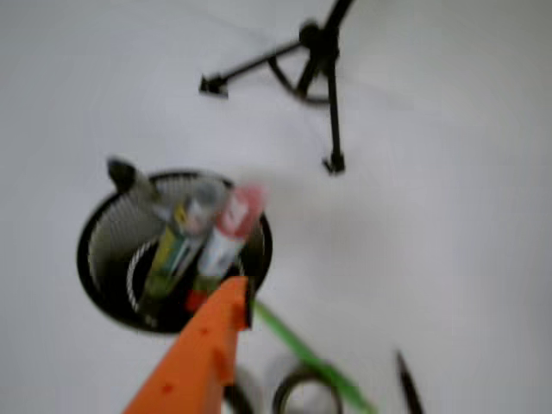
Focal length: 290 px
I need the actual distance from the spot at (60, 13) to the spot at (463, 128), not the on-screen one. [cm]

51.6 centimetres

From where this photo was taken, how far away is the spot at (155, 197) (cm)?

15.2 centimetres

Is the spot at (463, 128) farther from the camera than the spot at (471, 282), or is it the other way around?

the spot at (463, 128)

Judging by depth only, is the spot at (523, 207) nearer to the viewer than the spot at (83, 133)? True or false?

false

Along the viewing direction, how far away is the spot at (109, 119) (cm)?

27.8 centimetres

